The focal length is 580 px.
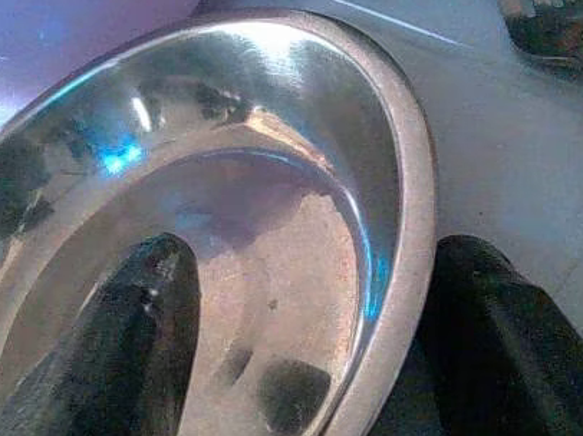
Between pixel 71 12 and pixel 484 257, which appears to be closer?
pixel 484 257

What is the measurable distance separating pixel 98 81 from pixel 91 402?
12.7 cm

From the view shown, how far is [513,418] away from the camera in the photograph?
6.8 centimetres

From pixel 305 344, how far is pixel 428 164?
0.146 ft

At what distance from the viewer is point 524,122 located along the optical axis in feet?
0.375

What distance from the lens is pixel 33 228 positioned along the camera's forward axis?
0.178 metres

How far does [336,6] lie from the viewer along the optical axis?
0.541ft

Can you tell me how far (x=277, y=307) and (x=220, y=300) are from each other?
0.73 inches

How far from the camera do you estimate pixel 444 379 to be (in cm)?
8.9

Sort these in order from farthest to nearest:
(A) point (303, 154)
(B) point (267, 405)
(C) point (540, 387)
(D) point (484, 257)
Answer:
(A) point (303, 154)
(B) point (267, 405)
(D) point (484, 257)
(C) point (540, 387)

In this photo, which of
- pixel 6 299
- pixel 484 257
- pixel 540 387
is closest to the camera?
pixel 540 387

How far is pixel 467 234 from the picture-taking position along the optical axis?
0.103m

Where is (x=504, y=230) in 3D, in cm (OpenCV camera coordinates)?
(3.6, 0.2, 10.2)

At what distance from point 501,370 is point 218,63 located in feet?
0.360

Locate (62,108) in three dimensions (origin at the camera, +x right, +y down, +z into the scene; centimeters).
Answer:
(-6.8, -3.3, 17.1)

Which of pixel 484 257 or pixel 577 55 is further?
pixel 577 55

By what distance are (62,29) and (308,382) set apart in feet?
0.375

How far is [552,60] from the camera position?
0.396 ft

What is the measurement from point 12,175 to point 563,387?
0.532ft

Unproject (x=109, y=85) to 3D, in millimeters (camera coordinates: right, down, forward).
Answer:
(-52, -38, 167)

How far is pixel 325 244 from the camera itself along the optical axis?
5.02 inches

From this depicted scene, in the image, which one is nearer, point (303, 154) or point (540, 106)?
point (540, 106)

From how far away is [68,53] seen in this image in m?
0.163
